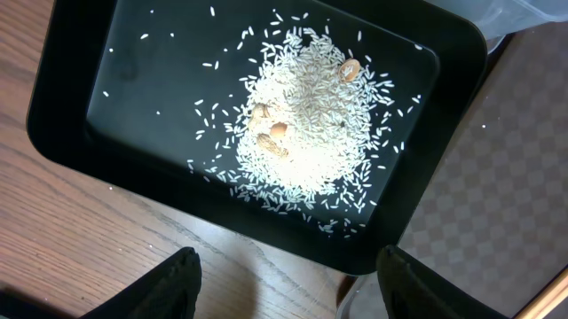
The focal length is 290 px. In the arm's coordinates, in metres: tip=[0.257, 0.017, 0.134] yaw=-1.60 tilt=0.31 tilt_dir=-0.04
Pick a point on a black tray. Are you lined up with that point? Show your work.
Black tray: at (80, 97)
Spot straight below the gripper: (284, 176)
Gap right in the image ≈ -0.158 m
Gap up in the image ≈ 0.060 m
Image right, in the arm's axes = (cos(yaw), sin(yaw)) = (cos(-1.60), sin(-1.60)) = (-0.029, -1.000)
Image up, in the arm's axes = (-sin(yaw), cos(yaw)) = (1.000, -0.029)
Move = gap right × image right + gap up × image up = -0.158 × (-0.029, -1.000) + 0.060 × (1.000, -0.029) = (0.065, 0.156) m
Target = tip + move = (0.257, 0.017) + (0.065, 0.156) = (0.322, 0.173) m
Distance to move = √(0.065² + 0.156²) = 0.169 m
Lined up (within 0.02 m)? 0.169 ≥ 0.02, so no
